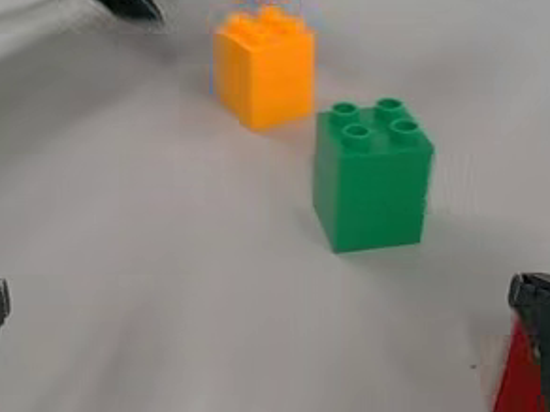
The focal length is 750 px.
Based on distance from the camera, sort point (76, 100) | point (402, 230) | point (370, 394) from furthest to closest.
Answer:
point (76, 100) → point (402, 230) → point (370, 394)

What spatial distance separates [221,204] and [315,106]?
0.285 feet

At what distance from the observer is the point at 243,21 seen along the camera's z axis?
0.322m

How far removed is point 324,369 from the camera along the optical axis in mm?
206

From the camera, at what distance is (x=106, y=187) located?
11.26 inches

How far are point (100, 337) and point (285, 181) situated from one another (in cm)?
10.2

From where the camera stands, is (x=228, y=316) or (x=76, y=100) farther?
(x=76, y=100)

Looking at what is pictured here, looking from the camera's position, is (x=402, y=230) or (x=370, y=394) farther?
(x=402, y=230)

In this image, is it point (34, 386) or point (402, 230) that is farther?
point (402, 230)

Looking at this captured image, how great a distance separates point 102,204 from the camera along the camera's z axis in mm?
276

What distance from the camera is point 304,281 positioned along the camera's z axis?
23.8 cm

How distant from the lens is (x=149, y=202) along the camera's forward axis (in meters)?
0.277

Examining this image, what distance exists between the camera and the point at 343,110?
256 mm

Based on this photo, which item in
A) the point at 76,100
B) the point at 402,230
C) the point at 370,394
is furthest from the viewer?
the point at 76,100

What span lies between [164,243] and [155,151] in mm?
65

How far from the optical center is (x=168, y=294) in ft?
0.764

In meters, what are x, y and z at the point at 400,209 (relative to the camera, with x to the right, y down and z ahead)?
(0.040, 0.001, 0.246)

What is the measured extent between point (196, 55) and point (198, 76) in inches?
0.93

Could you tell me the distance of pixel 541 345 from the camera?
10.1 cm

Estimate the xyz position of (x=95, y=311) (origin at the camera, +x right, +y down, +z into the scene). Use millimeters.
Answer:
(-56, 33, 227)

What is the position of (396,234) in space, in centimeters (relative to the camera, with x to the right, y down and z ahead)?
(4.0, 1.0, 25.1)

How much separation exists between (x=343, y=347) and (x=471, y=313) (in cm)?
4.2

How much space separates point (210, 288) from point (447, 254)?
0.260 feet
